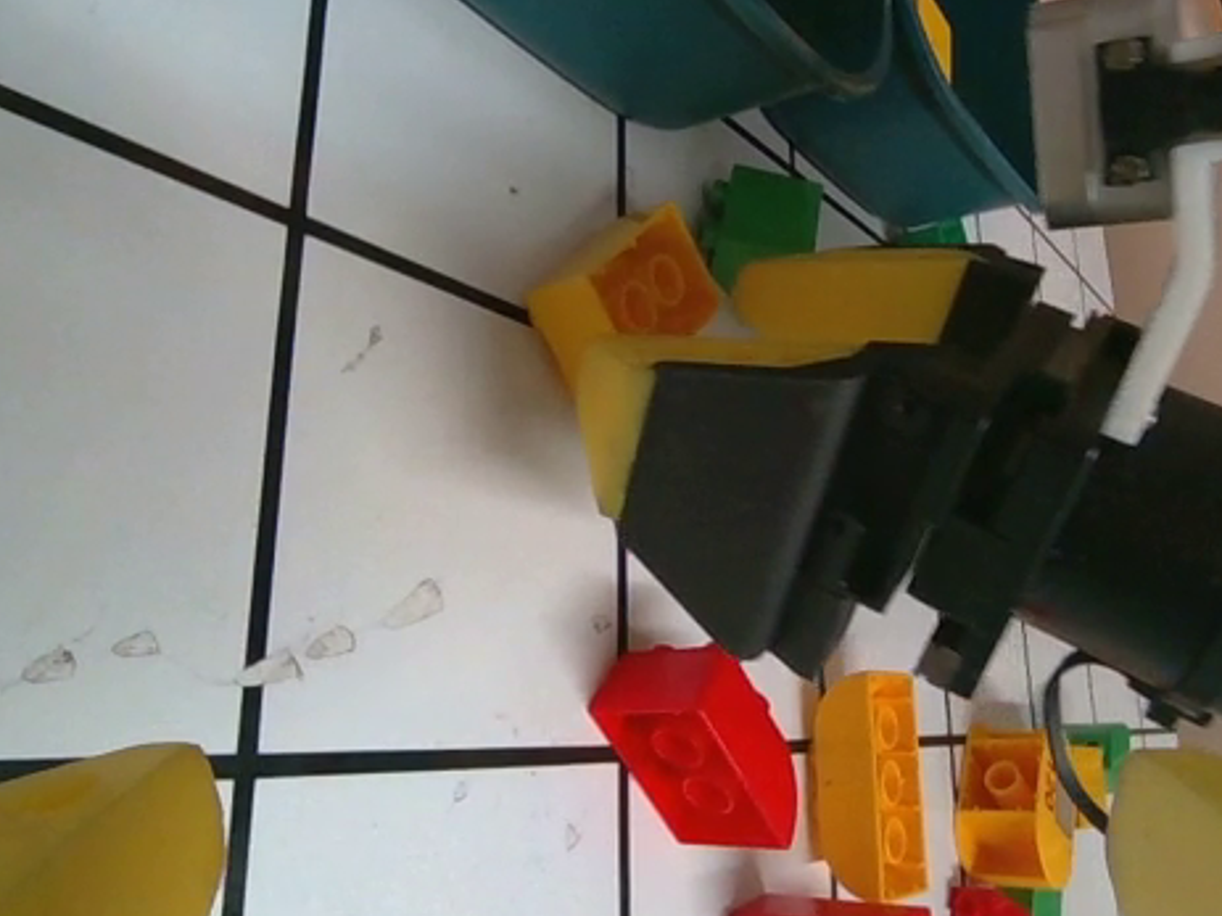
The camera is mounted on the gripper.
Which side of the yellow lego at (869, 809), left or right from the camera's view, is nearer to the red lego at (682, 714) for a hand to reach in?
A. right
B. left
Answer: B
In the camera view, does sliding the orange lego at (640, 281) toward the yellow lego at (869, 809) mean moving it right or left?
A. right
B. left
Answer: A
